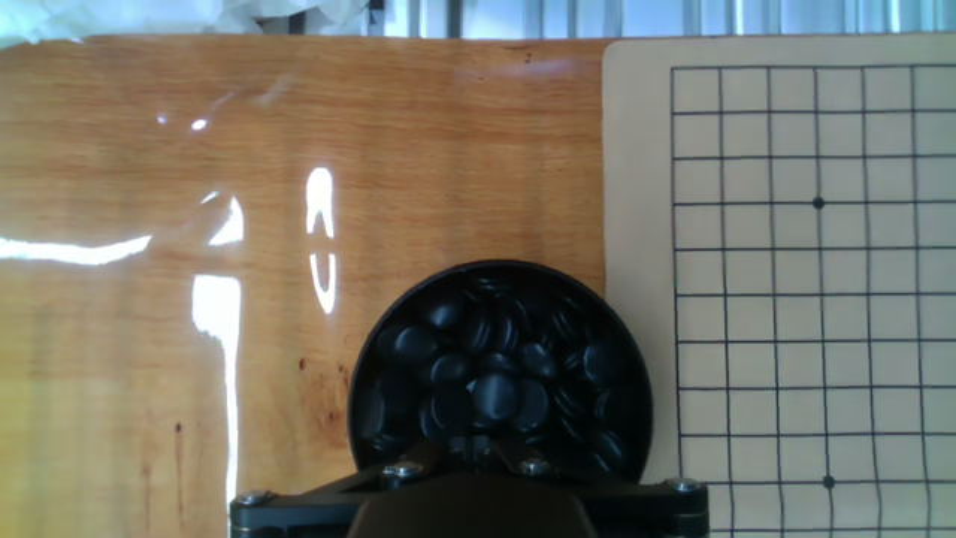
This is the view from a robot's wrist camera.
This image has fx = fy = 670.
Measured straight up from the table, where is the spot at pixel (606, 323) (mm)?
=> The spot at pixel (606, 323) is 38mm above the table.
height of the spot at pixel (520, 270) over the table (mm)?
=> Relative to the table, the height of the spot at pixel (520, 270) is 42mm.
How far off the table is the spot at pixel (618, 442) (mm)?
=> The spot at pixel (618, 442) is 37mm above the table.
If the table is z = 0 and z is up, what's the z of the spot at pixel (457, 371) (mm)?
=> Relative to the table, the height of the spot at pixel (457, 371) is 38mm.
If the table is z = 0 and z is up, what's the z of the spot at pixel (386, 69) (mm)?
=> Relative to the table, the height of the spot at pixel (386, 69) is 0mm.
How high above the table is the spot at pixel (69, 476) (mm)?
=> Relative to the table, the height of the spot at pixel (69, 476) is 0mm.
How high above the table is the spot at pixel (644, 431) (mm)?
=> Relative to the table, the height of the spot at pixel (644, 431) is 39mm.
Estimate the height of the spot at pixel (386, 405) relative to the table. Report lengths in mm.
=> The spot at pixel (386, 405) is 44mm above the table.
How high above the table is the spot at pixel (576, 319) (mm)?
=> Relative to the table, the height of the spot at pixel (576, 319) is 33mm.
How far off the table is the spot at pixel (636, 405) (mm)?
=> The spot at pixel (636, 405) is 38mm above the table.
